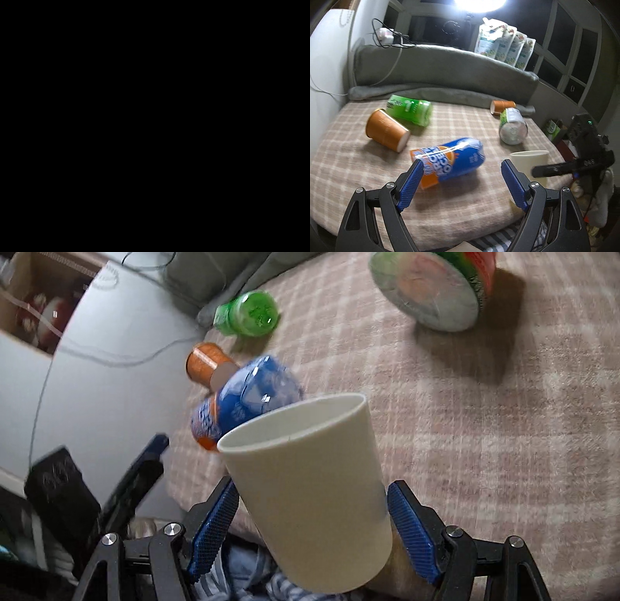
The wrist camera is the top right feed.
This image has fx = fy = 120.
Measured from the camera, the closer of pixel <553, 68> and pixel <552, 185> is pixel <552, 185>.
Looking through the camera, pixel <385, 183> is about 0.160 metres away.
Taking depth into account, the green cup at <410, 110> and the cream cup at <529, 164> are 0.264 metres apart.
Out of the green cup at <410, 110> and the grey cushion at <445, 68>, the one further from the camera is the grey cushion.
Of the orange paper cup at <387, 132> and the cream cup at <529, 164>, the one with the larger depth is the orange paper cup.
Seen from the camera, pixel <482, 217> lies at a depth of 0.156 metres.
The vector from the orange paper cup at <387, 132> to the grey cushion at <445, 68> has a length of 0.306 metres.
